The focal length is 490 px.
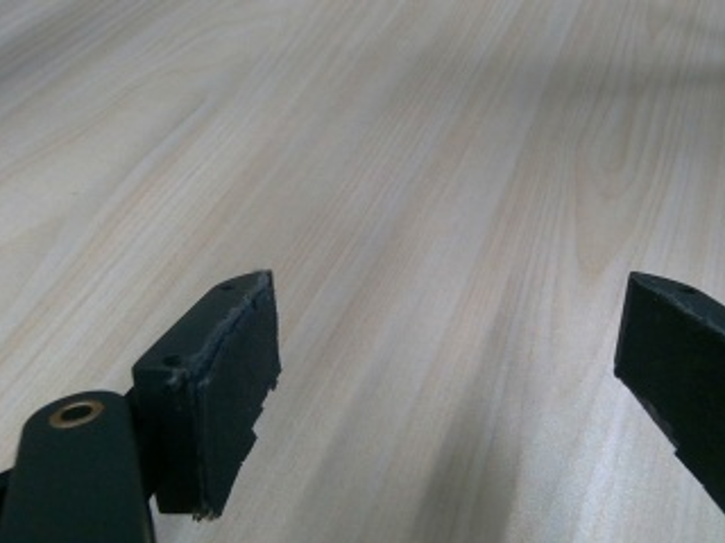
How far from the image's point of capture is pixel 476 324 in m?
0.149

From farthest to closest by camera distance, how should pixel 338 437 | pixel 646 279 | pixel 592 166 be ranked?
pixel 592 166 > pixel 338 437 > pixel 646 279

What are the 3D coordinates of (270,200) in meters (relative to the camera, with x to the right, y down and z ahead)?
(-0.032, -0.025, 0.176)

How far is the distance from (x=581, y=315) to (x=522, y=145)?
76mm

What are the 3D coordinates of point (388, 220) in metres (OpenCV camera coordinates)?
(0.009, -0.018, 0.171)

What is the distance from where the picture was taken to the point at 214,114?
199mm

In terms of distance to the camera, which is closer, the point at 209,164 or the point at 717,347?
the point at 717,347

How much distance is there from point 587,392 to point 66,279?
16.1cm

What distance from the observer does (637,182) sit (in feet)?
0.591

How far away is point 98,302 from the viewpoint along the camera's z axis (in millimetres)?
155

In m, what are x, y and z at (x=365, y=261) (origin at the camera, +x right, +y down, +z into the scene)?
(0.002, -0.003, 0.162)

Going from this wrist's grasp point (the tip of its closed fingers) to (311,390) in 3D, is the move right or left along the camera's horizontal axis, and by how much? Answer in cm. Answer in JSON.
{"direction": "left", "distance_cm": 3.4}

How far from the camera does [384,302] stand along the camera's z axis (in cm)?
15.4

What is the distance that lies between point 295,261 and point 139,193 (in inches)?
2.45

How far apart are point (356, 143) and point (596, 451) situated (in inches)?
5.26

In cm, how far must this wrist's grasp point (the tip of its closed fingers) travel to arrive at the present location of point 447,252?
5.4

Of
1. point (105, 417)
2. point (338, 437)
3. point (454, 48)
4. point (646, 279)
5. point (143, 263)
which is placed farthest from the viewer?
point (454, 48)

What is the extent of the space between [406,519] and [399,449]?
1.7 cm

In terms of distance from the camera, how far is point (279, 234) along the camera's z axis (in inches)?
6.60

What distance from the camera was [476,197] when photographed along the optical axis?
17.6 cm

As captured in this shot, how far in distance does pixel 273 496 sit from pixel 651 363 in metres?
0.093

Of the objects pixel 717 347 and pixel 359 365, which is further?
pixel 359 365

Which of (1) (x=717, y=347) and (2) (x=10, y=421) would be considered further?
(2) (x=10, y=421)

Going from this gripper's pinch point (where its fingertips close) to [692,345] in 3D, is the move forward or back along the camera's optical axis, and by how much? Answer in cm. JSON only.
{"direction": "back", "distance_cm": 3.7}

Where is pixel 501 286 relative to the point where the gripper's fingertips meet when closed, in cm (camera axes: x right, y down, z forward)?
(2.6, -0.3, 4.4)

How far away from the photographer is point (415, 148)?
0.620ft

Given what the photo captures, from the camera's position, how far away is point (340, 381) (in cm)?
14.0
